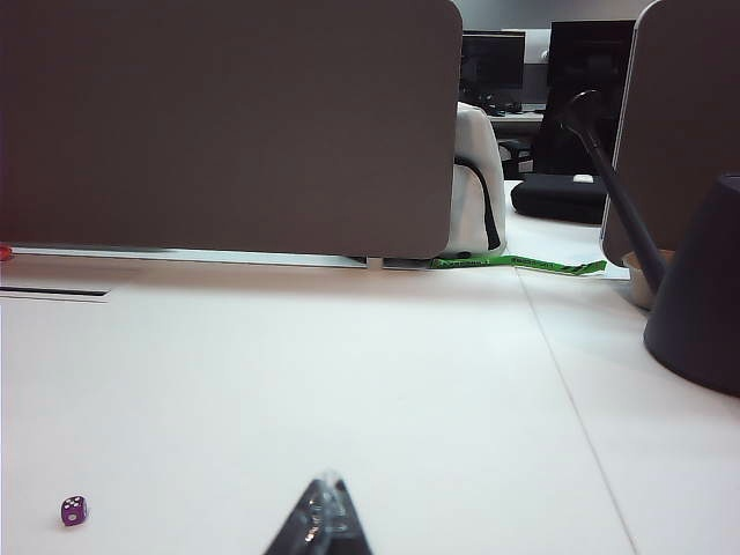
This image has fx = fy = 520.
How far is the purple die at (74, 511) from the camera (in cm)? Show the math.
True size ≈ 1.7 cm
Edge pixels: (74, 496), (74, 525)
Size in the image = 525 - 496 = 29 px
Distance = focal length * true size / size in the image = 520 * 1.7 / 29 = 30.5 cm
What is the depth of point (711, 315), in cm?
46.0
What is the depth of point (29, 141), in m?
0.707
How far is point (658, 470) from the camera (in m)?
0.369
